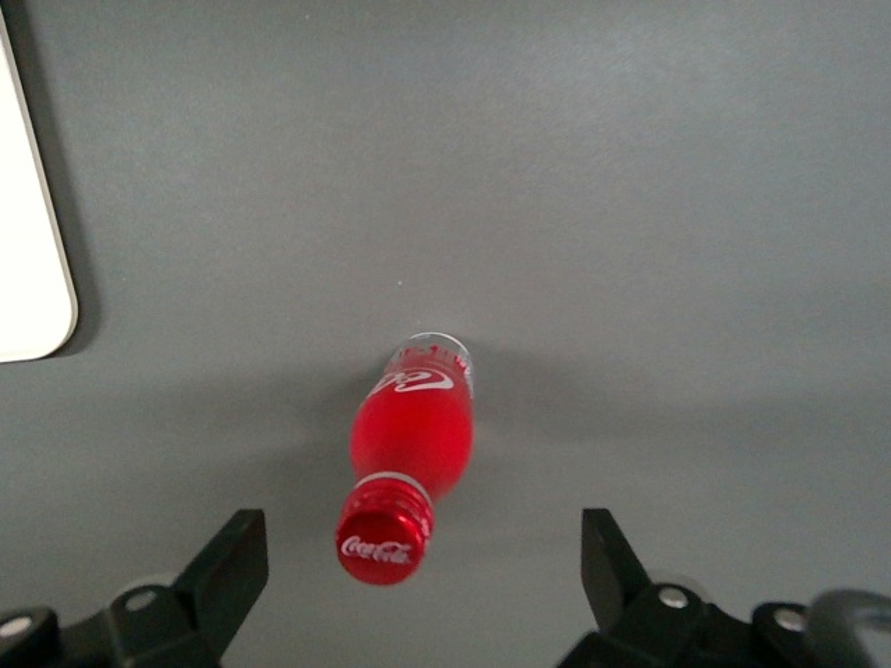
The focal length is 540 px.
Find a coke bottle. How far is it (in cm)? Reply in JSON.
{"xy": [412, 427], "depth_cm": 20.0}
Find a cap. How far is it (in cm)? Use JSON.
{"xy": [384, 528], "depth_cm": 15.0}
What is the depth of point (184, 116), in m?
0.292
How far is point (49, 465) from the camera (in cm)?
33.3
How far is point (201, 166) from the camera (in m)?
0.297
